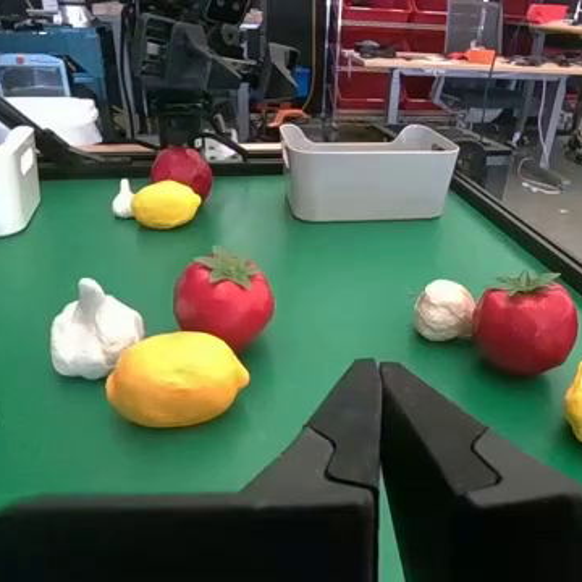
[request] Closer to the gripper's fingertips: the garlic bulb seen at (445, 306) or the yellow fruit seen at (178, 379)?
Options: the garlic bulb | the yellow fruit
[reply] the yellow fruit
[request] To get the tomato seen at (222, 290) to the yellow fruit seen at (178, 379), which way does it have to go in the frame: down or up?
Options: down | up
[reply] down
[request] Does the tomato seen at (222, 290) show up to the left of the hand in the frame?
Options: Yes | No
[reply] Yes
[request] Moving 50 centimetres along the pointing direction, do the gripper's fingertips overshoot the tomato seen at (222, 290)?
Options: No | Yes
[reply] Yes
